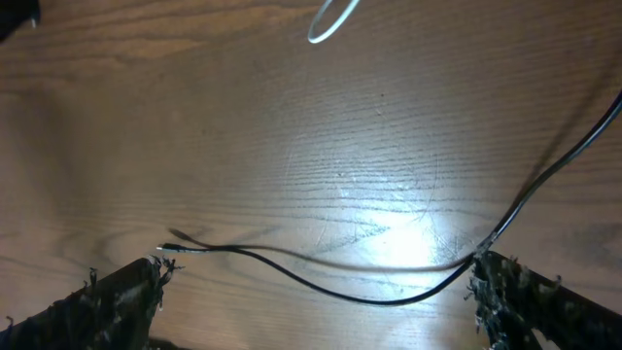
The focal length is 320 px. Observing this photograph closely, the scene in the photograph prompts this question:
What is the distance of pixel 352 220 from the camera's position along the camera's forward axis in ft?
0.93

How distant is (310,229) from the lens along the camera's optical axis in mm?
301

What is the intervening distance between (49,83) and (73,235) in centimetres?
21.5

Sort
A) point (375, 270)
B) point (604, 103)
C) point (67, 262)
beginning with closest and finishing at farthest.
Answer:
point (604, 103) → point (375, 270) → point (67, 262)

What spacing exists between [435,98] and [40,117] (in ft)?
1.42

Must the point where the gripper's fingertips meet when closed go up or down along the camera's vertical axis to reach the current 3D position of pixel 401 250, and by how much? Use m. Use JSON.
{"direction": "down", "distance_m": 0.033}

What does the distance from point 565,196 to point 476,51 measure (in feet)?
0.39

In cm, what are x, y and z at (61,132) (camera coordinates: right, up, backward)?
(-29.0, 4.8, -36.7)

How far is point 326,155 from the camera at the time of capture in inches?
10.52

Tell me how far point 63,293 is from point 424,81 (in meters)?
0.62

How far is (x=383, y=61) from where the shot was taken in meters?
0.23

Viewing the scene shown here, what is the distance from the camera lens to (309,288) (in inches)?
12.97

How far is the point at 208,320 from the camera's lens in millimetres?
409

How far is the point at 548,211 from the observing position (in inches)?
8.88

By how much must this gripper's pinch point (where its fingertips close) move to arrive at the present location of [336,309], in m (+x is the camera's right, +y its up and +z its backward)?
(0.030, -0.107, -0.234)

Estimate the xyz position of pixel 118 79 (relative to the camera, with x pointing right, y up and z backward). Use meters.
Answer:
(-0.188, 0.093, -0.310)

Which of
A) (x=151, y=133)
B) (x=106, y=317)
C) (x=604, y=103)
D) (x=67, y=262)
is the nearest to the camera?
(x=106, y=317)

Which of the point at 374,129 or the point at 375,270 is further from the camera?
the point at 375,270

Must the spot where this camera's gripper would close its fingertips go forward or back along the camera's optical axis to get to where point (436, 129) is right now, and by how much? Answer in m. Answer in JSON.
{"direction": "forward", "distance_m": 0.136}

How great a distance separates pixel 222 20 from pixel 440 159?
0.20 metres

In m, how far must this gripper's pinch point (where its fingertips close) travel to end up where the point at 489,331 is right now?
0.05

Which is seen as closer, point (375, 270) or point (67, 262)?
point (375, 270)

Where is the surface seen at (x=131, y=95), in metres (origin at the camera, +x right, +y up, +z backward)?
(-0.176, 0.077, -0.312)

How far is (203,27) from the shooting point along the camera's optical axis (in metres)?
0.26

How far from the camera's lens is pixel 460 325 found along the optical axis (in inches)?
11.23

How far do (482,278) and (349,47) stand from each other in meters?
0.19

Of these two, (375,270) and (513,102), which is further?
(375,270)
